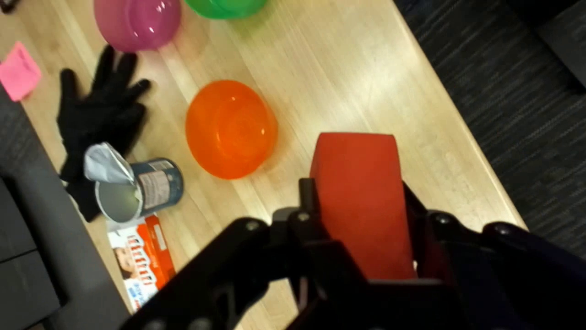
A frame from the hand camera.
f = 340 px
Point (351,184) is 26 centimetres above the table.
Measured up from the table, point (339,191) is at 27 centimetres.
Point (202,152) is 3 centimetres above the table.
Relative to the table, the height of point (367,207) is 27 centimetres.
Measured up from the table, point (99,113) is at 3 centimetres.
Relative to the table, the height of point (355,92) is 0 centimetres.
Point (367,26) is 0 centimetres above the table.
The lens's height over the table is 41 centimetres.
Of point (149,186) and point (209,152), point (209,152) is lower.
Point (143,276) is 3 centimetres above the table.
